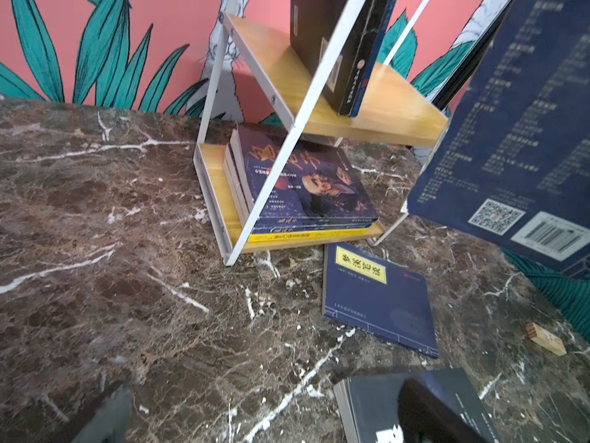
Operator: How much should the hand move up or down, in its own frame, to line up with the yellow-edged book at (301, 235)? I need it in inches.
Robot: 3.4in down
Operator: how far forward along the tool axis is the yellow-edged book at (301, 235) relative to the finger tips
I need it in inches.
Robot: 11.5in
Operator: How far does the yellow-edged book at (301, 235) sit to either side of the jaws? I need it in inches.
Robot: 2.4in right
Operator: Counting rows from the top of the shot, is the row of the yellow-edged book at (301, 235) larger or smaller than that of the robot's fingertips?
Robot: Smaller
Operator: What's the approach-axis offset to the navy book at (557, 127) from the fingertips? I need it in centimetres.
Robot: 10.4cm
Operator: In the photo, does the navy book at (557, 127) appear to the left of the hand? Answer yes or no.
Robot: No
